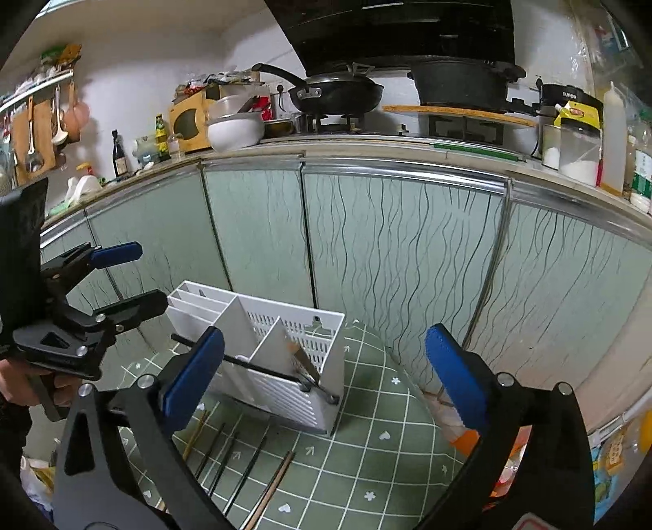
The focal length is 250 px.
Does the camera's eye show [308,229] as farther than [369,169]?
Yes

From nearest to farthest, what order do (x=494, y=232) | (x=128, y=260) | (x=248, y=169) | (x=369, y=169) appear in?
(x=128, y=260) < (x=494, y=232) < (x=369, y=169) < (x=248, y=169)

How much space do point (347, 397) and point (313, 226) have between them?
0.412 m

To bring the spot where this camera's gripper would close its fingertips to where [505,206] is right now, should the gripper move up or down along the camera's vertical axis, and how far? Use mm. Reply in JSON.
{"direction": "up", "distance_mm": 130}

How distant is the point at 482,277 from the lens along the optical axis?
1.427 feet

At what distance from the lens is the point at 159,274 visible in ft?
2.432

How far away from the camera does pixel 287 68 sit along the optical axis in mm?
992

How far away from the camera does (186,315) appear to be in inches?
10.65

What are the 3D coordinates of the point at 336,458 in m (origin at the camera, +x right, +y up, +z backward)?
(0.018, -0.271, -0.265)

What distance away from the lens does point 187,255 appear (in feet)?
2.713

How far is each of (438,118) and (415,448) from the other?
2.600ft

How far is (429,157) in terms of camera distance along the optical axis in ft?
1.306

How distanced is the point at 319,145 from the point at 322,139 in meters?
0.068

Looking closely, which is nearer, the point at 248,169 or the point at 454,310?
the point at 454,310

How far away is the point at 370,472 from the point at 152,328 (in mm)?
852

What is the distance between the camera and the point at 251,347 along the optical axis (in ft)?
1.066

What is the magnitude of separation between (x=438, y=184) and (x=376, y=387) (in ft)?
1.215

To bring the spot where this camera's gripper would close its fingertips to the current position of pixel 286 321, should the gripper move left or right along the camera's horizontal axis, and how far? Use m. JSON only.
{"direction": "left", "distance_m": 0.046}

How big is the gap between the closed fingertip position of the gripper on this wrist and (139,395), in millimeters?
95

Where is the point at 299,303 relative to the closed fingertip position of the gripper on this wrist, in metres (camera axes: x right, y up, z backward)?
(-0.079, -0.101, -0.682)

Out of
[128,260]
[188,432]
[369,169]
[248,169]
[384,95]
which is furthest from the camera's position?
[384,95]

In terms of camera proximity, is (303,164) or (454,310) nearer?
(454,310)

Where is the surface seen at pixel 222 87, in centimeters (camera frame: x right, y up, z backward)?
(-42.8, 73.7, -81.5)

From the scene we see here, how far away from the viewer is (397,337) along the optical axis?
2.105ft

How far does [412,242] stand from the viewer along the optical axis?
49.8 centimetres

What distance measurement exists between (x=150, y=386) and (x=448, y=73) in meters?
0.743

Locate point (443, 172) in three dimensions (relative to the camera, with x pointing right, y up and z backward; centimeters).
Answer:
(21.7, 15.9, -39.5)
